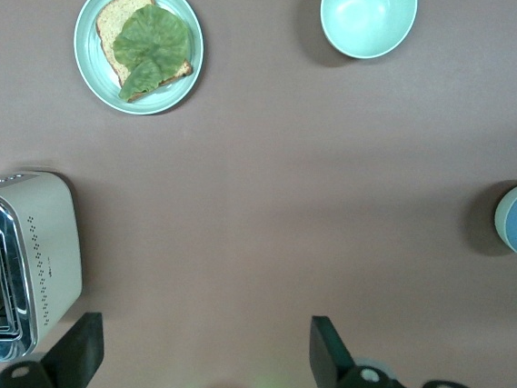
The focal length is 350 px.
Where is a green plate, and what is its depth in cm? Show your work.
Position in the image: (100, 77)
Edges: (74, 47), (203, 47)
Size in the image = 203 − 74 = 129 px
True size ≈ 19.7 cm
Distance from the camera = focal length × true size / size in the image = 350 × 19.7 / 129 = 53.4 cm
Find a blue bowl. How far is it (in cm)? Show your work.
Position in the image: (368, 15)
Edges: (321, 19), (413, 19)
Size in the image = 413 − 321 = 92 px
True size ≈ 13.0 cm
Distance from the camera = focal length × true size / size in the image = 350 × 13.0 / 92 = 49.5 cm
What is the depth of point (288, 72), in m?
0.56
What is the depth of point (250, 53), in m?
0.56
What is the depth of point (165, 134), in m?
0.59
